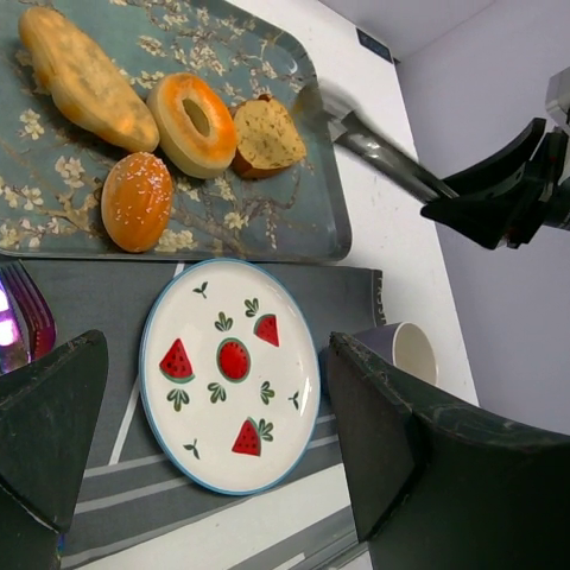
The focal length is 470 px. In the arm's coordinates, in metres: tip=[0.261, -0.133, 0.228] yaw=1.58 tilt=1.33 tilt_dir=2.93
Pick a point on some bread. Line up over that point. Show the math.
Bread: pixel (92, 94)
Where the gripper would land: (9, 401)
Error right in the picture ≈ 0.009 m
Error up in the picture ≈ 0.223 m
Picture right, in the arm's axes = (cos(yaw), sin(yaw)) = (cos(1.58), sin(1.58)) = (-0.009, 1.000)
Picture up, in the arm's axes = (-sin(yaw), cos(yaw)) = (-1.000, -0.009)
Move = error right × picture right + error up × picture up = 0.009 × (-0.009, 1.000) + 0.223 × (-1.000, -0.009) = (-0.223, 0.007) m
New position = tip + move = (0.261, -0.133) + (-0.223, 0.007) = (0.038, -0.126) m
Length of the move = √((-0.223)² + 0.007²) = 0.223 m
Lined up before moving (within 0.02 m)? 0.223 ≥ 0.02, so no
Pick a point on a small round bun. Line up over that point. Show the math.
Small round bun: pixel (195, 121)
Where the gripper would land: (9, 401)
Error right in the picture ≈ 0.110 m
Error up in the picture ≈ 0.258 m
Picture right, in the arm's axes = (cos(yaw), sin(yaw)) = (cos(1.58), sin(1.58)) = (-0.009, 1.000)
Picture up, in the arm's axes = (-sin(yaw), cos(yaw)) = (-1.000, -0.009)
Move = error right × picture right + error up × picture up = 0.110 × (-0.009, 1.000) + 0.258 × (-1.000, -0.009) = (-0.259, 0.108) m
New position = tip + move = (0.261, -0.133) + (-0.259, 0.108) = (0.002, -0.025) m
Length of the move = √((-0.259)² + 0.108²) = 0.281 m
Lined up before moving (within 0.02 m)? 0.281 ≥ 0.02, so no
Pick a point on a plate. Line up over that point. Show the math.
Plate: pixel (229, 359)
Where the gripper would land: (9, 401)
Error right in the picture ≈ 0.181 m
Error up in the picture ≈ 0.052 m
Picture right, in the arm's axes = (cos(yaw), sin(yaw)) = (cos(1.58), sin(1.58)) = (-0.009, 1.000)
Picture up, in the arm's axes = (-sin(yaw), cos(yaw)) = (-1.000, -0.009)
Move = error right × picture right + error up × picture up = 0.181 × (-0.009, 1.000) + 0.052 × (-1.000, -0.009) = (-0.054, 0.181) m
New position = tip + move = (0.261, -0.133) + (-0.054, 0.181) = (0.207, 0.048) m
Length of the move = √((-0.054)² + 0.181²) = 0.189 m
Lined up before moving (within 0.02 m)? 0.189 ≥ 0.02, so no
